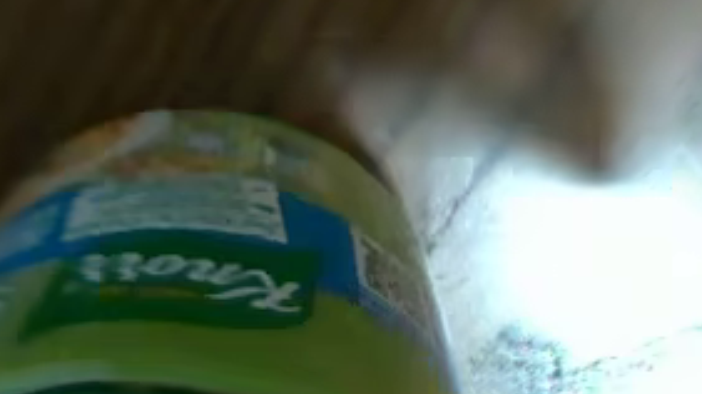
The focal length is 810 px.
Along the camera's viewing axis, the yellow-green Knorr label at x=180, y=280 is 7cm out.
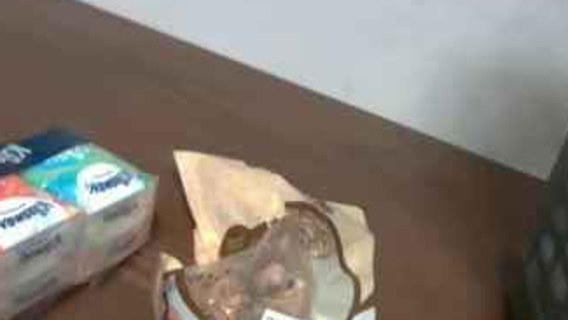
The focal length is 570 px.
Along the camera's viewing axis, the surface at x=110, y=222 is 31cm out.
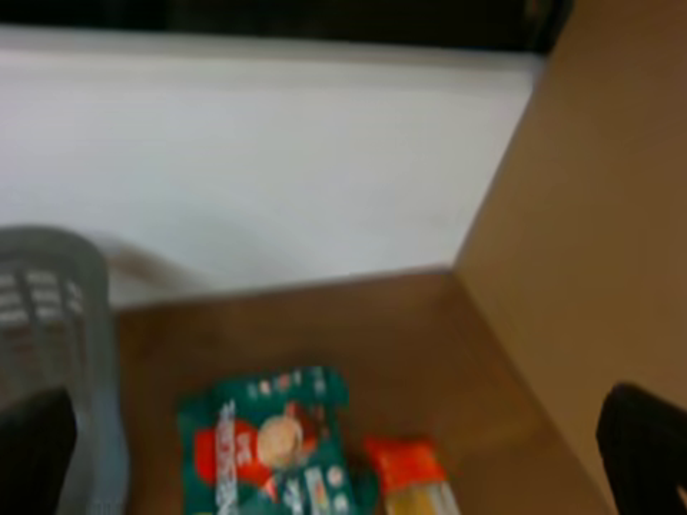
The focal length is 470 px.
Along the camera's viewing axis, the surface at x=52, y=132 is 49cm out.
